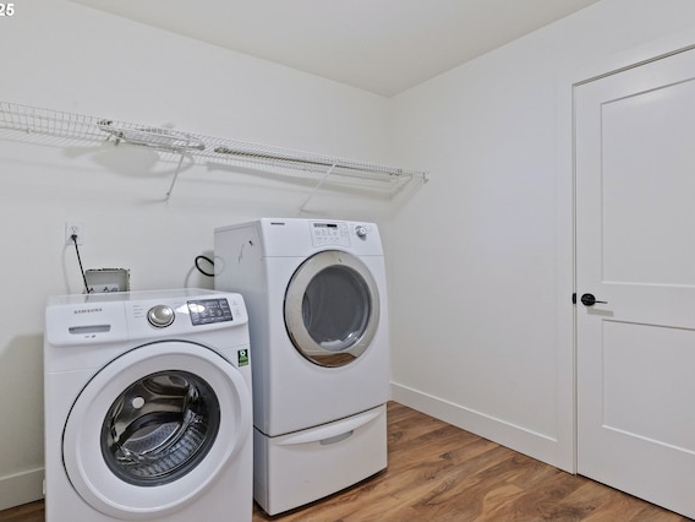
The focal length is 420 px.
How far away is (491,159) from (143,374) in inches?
80.8

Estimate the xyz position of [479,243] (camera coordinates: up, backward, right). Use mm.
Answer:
(105, -2468, 783)

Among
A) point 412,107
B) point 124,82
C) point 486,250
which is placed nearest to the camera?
point 124,82

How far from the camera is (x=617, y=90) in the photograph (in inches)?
72.7

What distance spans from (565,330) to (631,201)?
0.66 meters

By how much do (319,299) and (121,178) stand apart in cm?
116

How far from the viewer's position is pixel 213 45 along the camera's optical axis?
2.32 metres

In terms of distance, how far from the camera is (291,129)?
262cm

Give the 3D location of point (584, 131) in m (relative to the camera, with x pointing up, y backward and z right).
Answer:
(0.61, -1.96, 1.12)

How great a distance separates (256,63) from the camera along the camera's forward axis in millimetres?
2478

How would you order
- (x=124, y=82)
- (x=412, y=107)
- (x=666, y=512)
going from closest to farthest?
(x=666, y=512)
(x=124, y=82)
(x=412, y=107)

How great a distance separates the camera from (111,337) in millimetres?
1320

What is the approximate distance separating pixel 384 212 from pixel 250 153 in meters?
1.13

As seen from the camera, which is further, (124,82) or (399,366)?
(399,366)

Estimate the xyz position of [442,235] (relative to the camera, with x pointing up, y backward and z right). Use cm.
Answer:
(16, -270, 62)

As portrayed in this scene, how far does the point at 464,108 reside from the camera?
255cm

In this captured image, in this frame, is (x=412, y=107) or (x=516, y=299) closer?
(x=516, y=299)

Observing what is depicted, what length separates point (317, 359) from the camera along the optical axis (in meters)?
1.79

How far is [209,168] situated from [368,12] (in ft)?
3.78

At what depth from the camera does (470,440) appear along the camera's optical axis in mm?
2390

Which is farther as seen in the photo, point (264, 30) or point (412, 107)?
point (412, 107)

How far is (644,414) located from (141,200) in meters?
2.55

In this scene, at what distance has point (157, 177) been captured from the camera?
7.09 ft
